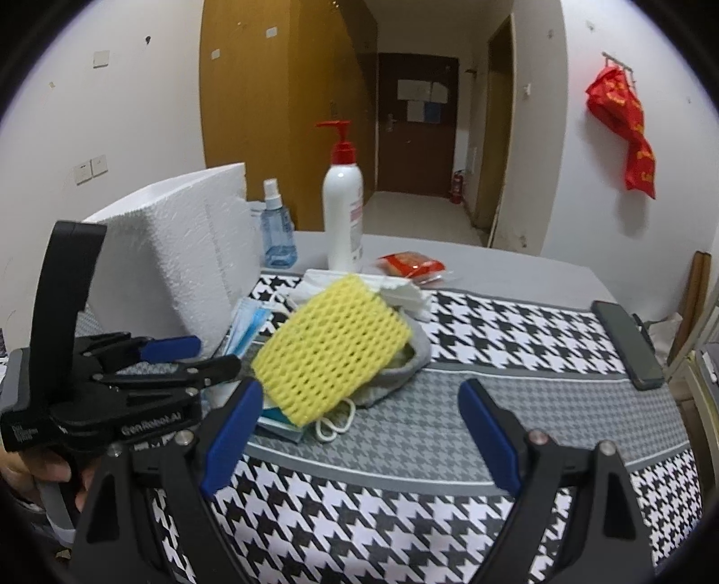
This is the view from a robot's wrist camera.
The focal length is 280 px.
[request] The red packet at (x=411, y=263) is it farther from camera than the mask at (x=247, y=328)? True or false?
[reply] True.
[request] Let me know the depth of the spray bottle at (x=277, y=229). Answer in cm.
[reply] 35.6 cm.
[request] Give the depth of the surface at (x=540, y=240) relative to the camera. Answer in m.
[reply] 1.099 m.
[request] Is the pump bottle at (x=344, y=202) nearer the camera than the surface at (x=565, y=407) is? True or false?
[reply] False.
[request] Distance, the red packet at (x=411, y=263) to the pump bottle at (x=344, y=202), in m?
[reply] 0.116 m.
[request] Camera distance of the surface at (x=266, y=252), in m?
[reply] 0.374 m.
